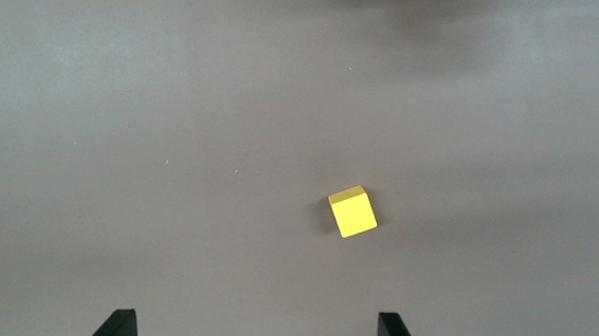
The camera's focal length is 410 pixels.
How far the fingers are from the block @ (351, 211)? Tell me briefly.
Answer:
Approximately 39.0 cm.
